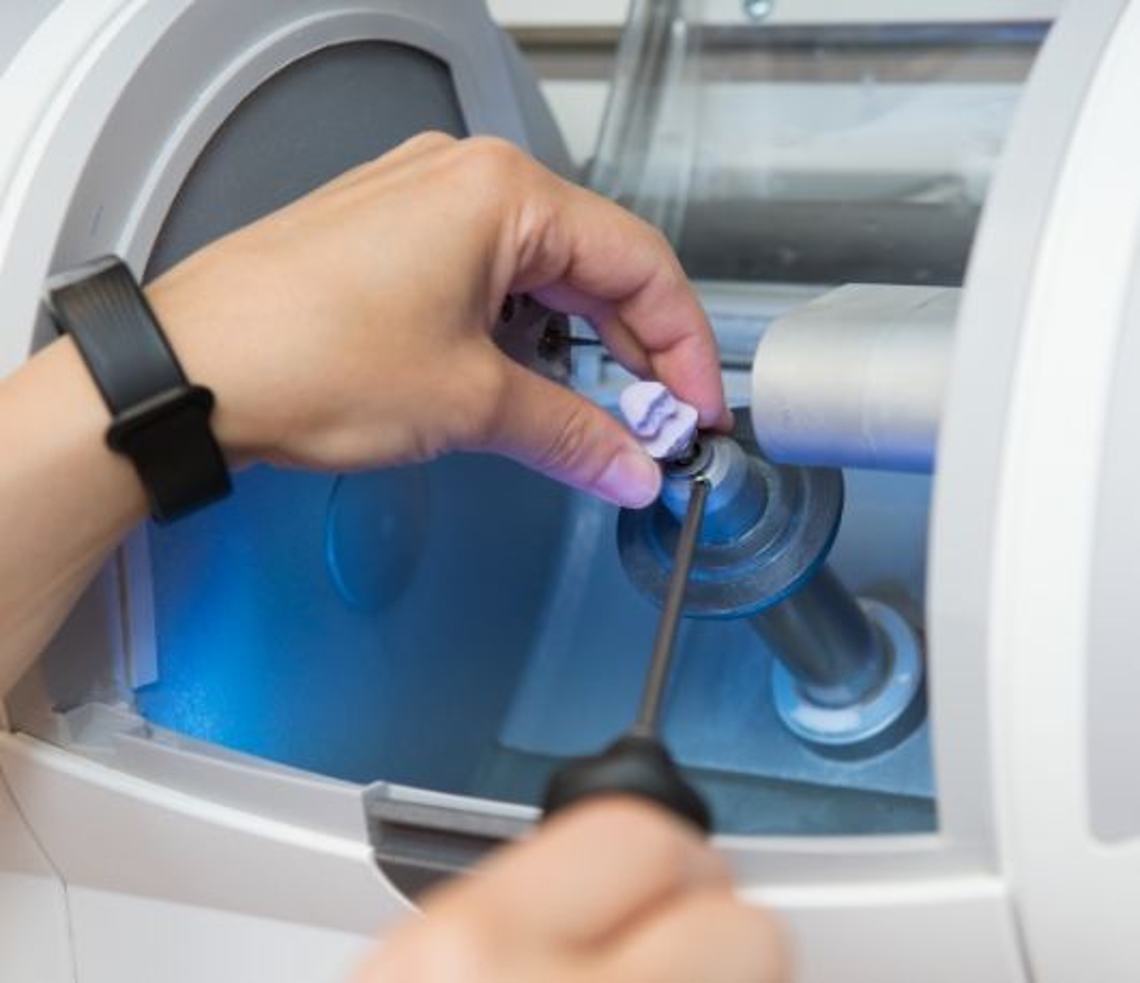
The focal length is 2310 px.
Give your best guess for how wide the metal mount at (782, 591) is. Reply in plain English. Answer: To fit around the metal mount at (782, 591), the fingers should spread 4.9 cm.
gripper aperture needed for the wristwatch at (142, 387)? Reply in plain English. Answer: The physical width of the wristwatch at (142, 387) comes out to 1.8 cm.
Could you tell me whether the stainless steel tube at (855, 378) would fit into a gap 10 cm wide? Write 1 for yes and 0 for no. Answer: 1
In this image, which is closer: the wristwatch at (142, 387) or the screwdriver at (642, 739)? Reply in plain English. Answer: The wristwatch at (142, 387) and the screwdriver at (642, 739) differ in depth, and the closer of them is the screwdriver.
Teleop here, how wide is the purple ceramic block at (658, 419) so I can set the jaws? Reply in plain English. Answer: The width of the purple ceramic block at (658, 419) is 1.4 cm.
